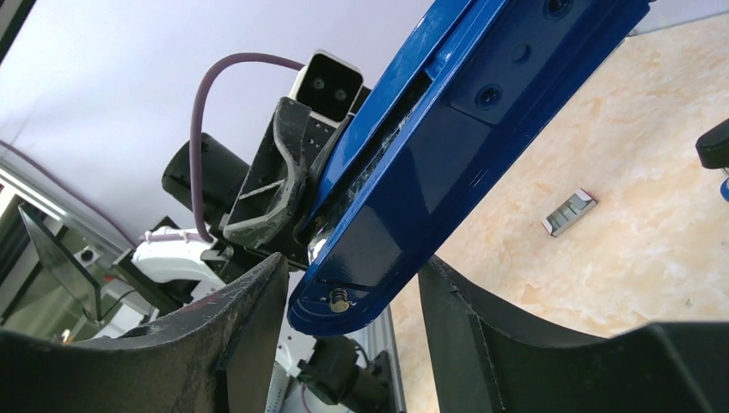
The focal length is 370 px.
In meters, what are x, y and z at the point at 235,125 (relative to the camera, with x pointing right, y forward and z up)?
(-0.270, 0.776, 0.175)

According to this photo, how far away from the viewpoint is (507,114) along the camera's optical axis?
0.307 feet

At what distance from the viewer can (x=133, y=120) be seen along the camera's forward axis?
0.770 metres

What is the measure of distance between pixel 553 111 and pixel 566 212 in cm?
47.8

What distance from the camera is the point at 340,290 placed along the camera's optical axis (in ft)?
0.442

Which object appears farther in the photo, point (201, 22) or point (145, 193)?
point (145, 193)

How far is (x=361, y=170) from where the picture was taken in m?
0.135

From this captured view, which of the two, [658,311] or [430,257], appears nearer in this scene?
[430,257]

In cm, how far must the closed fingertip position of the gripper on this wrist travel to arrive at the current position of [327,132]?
13.6

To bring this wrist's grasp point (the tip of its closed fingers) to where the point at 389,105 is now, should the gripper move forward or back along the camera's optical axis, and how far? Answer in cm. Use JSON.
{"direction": "back", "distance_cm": 3.3}

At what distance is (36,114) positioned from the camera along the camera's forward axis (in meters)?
0.765

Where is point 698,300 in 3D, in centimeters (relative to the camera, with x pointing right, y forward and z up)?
(27.9, 30.7, -7.7)

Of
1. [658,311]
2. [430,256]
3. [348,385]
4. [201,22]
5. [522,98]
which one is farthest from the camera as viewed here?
[201,22]

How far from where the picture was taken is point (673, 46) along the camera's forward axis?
558 mm

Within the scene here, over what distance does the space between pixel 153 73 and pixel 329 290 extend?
0.796 meters

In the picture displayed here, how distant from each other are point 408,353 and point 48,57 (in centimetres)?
89.7

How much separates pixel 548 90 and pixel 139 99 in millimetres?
861

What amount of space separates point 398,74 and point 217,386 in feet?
0.319

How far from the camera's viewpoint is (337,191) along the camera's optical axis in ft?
0.484

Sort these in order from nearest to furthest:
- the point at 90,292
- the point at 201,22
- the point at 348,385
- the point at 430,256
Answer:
1. the point at 430,256
2. the point at 348,385
3. the point at 201,22
4. the point at 90,292

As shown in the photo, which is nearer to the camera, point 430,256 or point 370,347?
point 430,256

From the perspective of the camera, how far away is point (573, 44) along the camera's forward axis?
85 millimetres

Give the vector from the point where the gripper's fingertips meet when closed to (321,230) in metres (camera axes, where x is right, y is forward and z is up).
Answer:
(-0.014, 0.010, 0.012)

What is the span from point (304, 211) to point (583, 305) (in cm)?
36.4

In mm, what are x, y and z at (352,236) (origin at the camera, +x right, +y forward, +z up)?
(-4, 116, -8)

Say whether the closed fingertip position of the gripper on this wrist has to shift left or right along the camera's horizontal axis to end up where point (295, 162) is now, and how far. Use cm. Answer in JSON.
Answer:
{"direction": "left", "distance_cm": 3.0}

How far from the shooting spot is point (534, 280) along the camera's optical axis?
48.6cm
